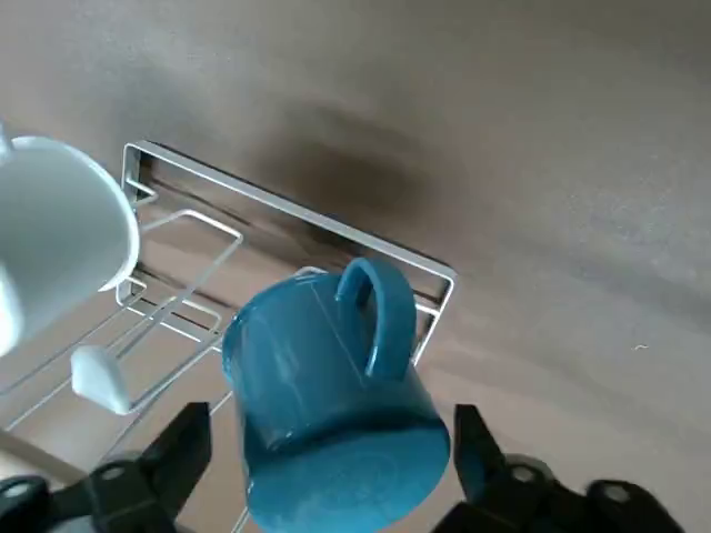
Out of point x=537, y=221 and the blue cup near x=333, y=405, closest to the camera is the blue cup near x=333, y=405.
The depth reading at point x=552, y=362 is twenty-seven centimetres.
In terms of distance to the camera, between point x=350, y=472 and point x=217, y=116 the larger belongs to point x=217, y=116.
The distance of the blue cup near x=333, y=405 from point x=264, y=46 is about twenty-one centimetres.
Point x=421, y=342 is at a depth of twenty-nine centimetres.
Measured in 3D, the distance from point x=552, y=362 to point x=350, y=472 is nineteen centimetres.
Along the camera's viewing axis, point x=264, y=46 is twenty-four centimetres out.
